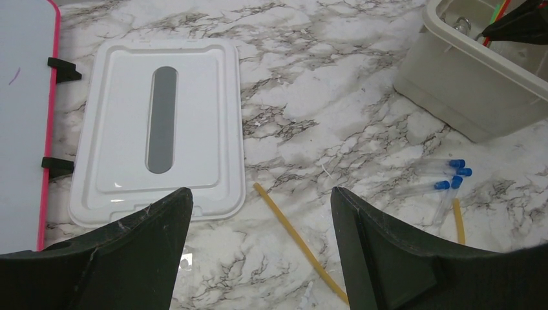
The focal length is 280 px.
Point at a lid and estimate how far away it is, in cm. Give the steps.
Position in the image: (162, 142)
Endpoints: (81, 134), (241, 131)
Size in the image = sqrt((241 - 81)^2 + (134 - 131)^2) = 160 px
True size ≈ 21.1 cm
Depth = focal length * true size / size in the image = 280 * 21.1 / 160 = 36.9 cm
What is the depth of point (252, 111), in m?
0.420
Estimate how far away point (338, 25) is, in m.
0.505
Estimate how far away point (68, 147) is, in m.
0.373
